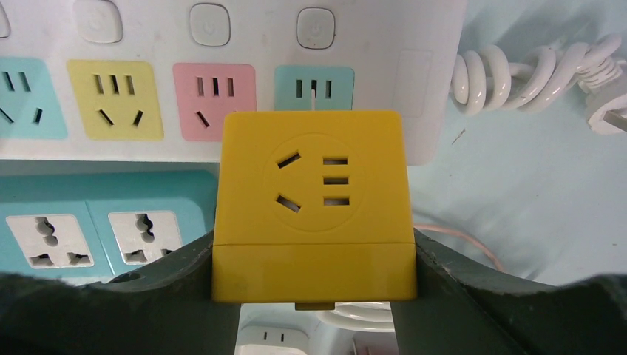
**Question:** In a re-render with exponential distance fog, which would show weaker contrast, the teal power strip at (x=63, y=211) or the yellow cube adapter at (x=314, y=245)?
**Answer:** the teal power strip

**Question:** With only rightward moves allowed in the camera's view, which of the yellow cube adapter or the teal power strip should be moved to close the gap between them?
**Answer:** the teal power strip

**Question:** To reach the teal power strip starting at the yellow cube adapter, which would be the wrong way to move in the image, left or right?
**Answer:** right

**Question:** To make the teal power strip as far from the camera as the yellow cube adapter, which way would the teal power strip need to move, toward the camera or away from the camera?
**Answer:** toward the camera

